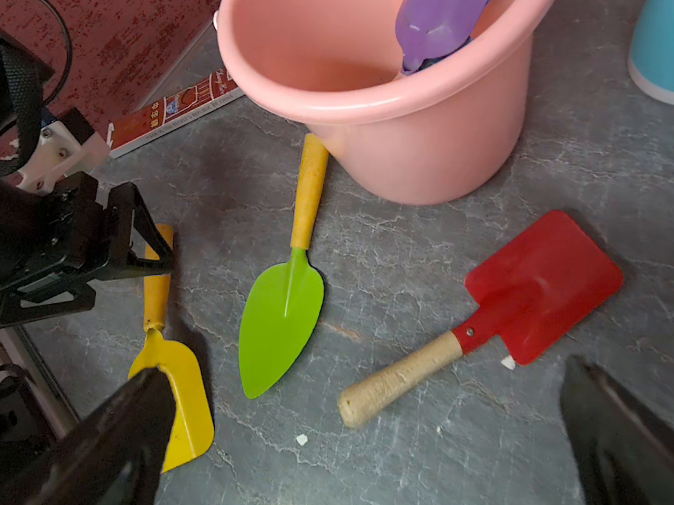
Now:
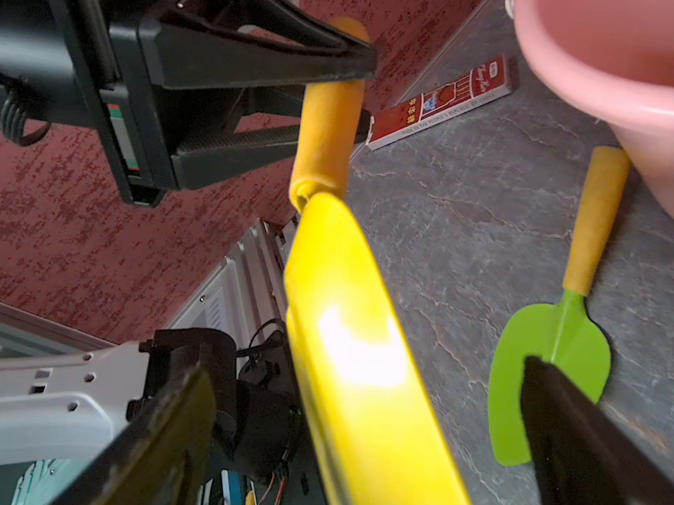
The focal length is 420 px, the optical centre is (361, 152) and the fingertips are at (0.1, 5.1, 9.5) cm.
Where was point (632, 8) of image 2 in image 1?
[314, 34]
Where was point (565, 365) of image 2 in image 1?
[293, 308]
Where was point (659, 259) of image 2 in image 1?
[352, 210]
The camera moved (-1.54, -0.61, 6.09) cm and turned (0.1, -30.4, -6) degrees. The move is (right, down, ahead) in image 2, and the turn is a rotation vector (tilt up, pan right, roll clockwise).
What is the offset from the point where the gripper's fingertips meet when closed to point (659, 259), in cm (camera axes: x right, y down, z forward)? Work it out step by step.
Match in image 1: (352, 210)
Lens distortion: small
With the camera's turn undone = (352, 210) rotated by (-0.1, 30.4, 6) degrees = (587, 231)
Parallax in x = 587 − 659 = -72 px
Pixels from centre = 587 − 361 = 226 px
Depth = (focal length × move right − pixels from centre × move ahead) / parallax = (420 × (-1.54) − 226 × 6.09) / (-72) = (-646.8 − 1376.34) / (-72) = -2023.14 / (-72) = 28.1 cm
Right of the camera ≈ 20.0 cm
Down from the camera ≈ 6.8 cm
From the fingertips = (right, down, depth) − fingertips = (20.0, 6.8, 28.1) − (0.1, 5.1, 9.5) = (19.9, 1.7, 18.6) cm
If I closed now, would that point be between the fingertips? no
